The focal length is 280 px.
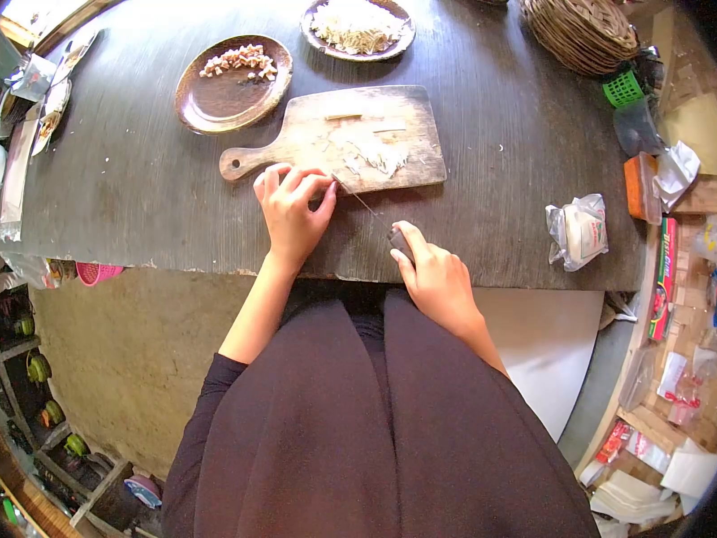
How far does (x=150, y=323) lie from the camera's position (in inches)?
53.28

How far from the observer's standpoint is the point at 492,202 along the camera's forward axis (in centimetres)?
39.8

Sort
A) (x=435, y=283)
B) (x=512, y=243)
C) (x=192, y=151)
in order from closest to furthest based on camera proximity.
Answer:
1. (x=435, y=283)
2. (x=192, y=151)
3. (x=512, y=243)

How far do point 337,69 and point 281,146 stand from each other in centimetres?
16.3

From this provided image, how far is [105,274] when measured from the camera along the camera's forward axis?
1094 millimetres

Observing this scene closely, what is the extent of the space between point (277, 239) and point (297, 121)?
0.17 meters

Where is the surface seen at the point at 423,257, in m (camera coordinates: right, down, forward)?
(0.072, -0.013, 0.305)

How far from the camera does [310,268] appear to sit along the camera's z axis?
39.1 cm

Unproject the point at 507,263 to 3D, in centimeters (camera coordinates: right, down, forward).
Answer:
(24.7, -0.8, 41.3)

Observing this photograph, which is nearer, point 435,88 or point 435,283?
point 435,283

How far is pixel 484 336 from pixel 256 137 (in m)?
0.41

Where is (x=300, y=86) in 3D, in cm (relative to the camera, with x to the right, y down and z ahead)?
(-8.6, -28.0, 35.3)

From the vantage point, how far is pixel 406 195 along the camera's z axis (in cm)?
38.5

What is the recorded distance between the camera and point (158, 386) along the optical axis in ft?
4.48

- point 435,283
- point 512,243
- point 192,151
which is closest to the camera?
point 435,283

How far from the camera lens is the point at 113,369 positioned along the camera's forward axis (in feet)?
4.33

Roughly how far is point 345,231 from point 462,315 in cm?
19.4

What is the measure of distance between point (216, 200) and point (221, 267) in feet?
0.33

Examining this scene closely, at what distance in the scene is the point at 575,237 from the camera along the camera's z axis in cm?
40.0

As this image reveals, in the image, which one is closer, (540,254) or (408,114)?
(408,114)

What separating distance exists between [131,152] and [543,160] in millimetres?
746

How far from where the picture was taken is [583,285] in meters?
0.46
